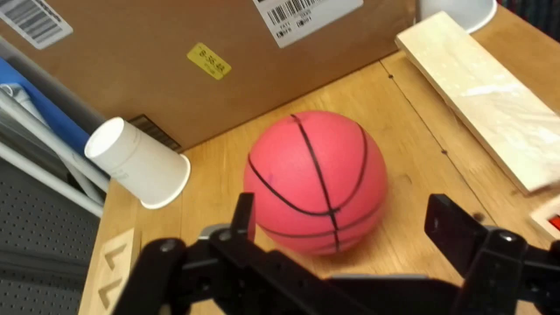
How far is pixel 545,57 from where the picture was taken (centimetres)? 30.9 cm
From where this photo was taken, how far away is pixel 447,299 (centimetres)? 8.8 cm
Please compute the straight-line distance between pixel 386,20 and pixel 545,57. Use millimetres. 159 mm
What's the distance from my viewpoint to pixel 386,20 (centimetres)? 37.0 cm
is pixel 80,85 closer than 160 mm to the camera No
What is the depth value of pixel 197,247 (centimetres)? 11.7 cm
